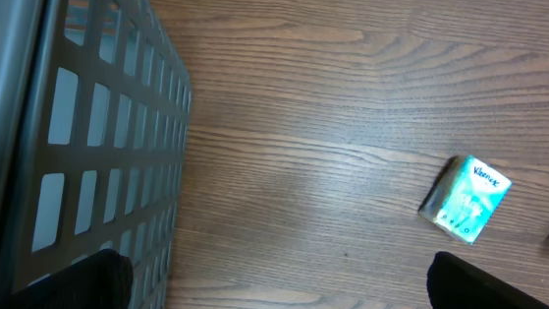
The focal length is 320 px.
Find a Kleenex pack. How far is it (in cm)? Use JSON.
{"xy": [468, 193], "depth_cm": 30.6}
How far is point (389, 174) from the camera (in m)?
0.337
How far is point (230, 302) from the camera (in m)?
0.339
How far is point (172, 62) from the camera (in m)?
0.241
